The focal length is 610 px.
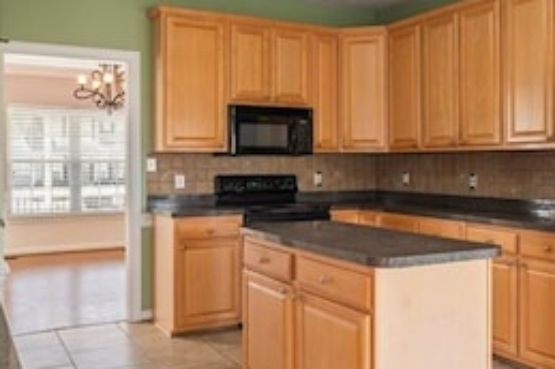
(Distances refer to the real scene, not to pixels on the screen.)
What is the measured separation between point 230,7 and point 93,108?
4437mm

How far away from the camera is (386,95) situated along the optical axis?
5.26m

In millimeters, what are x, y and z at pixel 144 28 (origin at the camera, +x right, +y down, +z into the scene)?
(-1048, -1247, 4852)

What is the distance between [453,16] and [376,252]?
2.70 meters

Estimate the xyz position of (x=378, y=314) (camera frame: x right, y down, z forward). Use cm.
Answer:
(39, 49, 237)

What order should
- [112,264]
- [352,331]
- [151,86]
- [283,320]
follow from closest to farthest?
[352,331] → [283,320] → [151,86] → [112,264]

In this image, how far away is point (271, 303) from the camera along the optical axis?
3.08 meters

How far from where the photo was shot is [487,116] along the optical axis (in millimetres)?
4196

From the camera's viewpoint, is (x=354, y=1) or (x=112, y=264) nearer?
(x=354, y=1)

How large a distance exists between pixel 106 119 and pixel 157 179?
4.55m

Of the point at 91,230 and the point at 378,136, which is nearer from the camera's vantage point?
the point at 378,136

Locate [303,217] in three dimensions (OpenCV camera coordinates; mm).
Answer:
(216, 254, 4907)

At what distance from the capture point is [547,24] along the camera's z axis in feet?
12.2

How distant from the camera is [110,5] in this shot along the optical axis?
473 cm

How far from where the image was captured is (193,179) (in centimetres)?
511

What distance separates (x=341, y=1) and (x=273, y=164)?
1.63 m

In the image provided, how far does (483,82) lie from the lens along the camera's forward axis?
4.22m

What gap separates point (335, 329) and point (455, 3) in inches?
124

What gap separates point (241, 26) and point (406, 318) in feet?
10.3

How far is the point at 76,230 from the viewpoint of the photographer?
8.87 meters

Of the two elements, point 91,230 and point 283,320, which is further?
point 91,230

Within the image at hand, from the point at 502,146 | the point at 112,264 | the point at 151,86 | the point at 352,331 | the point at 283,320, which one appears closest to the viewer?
the point at 352,331

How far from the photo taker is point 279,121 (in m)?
5.09
